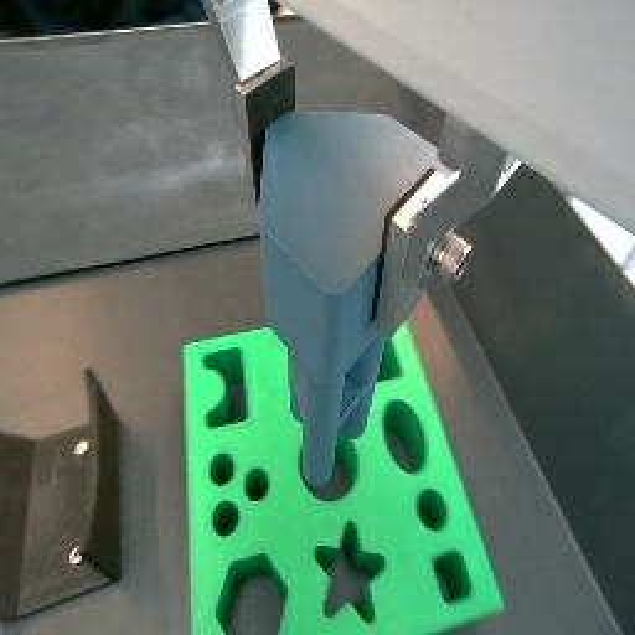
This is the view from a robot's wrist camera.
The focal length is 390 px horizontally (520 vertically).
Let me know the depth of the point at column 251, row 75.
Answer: About 14.0 cm
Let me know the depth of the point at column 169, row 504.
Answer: About 36.2 cm
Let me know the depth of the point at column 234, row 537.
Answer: About 30.5 cm
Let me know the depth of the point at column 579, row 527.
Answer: About 36.3 cm
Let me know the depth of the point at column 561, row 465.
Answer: About 37.5 cm
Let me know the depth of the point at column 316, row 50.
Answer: About 52.6 cm
